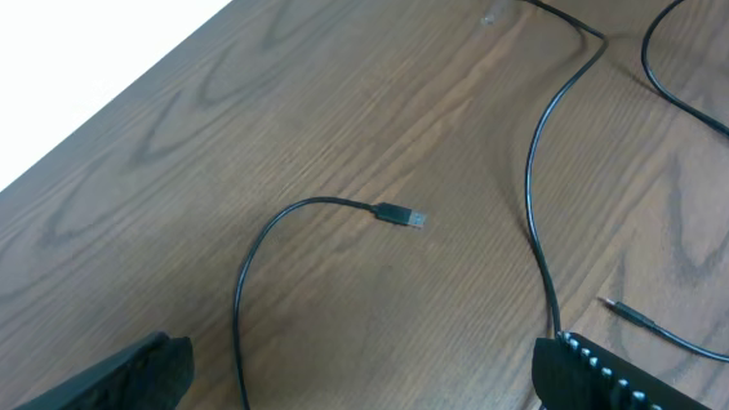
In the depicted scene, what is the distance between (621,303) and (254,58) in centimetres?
43.9

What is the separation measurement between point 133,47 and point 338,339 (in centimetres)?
40.7

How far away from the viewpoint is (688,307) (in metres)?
0.30

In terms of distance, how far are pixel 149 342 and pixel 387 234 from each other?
282 millimetres

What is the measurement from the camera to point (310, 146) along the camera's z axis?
414 mm

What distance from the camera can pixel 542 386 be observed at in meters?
0.10

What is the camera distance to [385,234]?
35.7 centimetres

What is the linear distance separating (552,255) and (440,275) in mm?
89

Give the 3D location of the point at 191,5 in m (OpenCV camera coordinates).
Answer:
(-0.211, -0.243, 0.511)

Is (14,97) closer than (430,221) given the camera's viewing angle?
No

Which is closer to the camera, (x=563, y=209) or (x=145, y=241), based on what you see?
(x=563, y=209)

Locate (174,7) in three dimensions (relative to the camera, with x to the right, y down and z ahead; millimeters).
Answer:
(-224, -234, 495)

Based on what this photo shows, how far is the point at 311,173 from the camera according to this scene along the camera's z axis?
0.40 metres

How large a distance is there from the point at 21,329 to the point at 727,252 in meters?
0.58

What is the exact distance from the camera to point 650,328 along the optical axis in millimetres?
293

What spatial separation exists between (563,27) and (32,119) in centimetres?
56.7

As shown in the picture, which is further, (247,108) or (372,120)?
(247,108)

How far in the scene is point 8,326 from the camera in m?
0.36

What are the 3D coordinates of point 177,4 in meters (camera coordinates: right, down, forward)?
(-0.222, -0.238, 0.496)

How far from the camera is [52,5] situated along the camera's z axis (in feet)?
1.31

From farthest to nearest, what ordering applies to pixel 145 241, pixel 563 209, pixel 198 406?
pixel 145 241 → pixel 563 209 → pixel 198 406

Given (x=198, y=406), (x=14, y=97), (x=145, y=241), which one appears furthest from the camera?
(x=14, y=97)

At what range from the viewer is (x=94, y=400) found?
6.4cm
